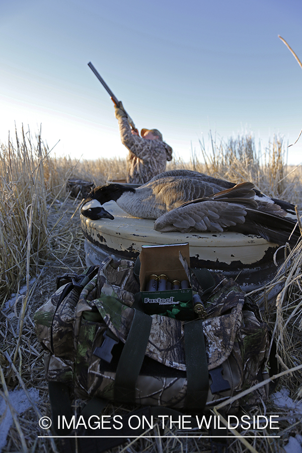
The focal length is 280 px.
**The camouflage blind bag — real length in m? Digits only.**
0.436

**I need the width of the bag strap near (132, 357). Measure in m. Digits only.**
0.038

